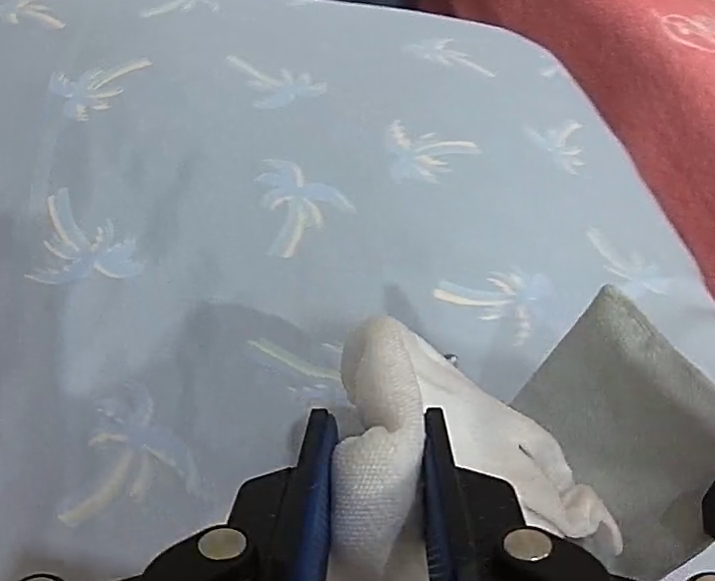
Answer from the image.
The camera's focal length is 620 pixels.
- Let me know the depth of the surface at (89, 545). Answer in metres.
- About 0.160 m
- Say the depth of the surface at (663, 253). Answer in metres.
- About 0.309 m
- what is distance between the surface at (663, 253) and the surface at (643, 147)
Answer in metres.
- About 0.188 m
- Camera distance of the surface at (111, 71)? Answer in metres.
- About 0.267 m
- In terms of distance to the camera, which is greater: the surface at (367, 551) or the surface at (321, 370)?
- The surface at (321, 370)
